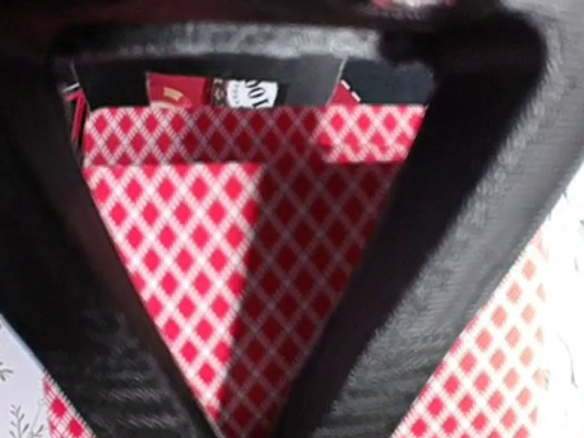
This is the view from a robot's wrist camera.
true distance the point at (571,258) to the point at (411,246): 250 millimeters.
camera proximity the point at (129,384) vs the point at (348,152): The point at (129,384).
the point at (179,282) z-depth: 58 millimeters.
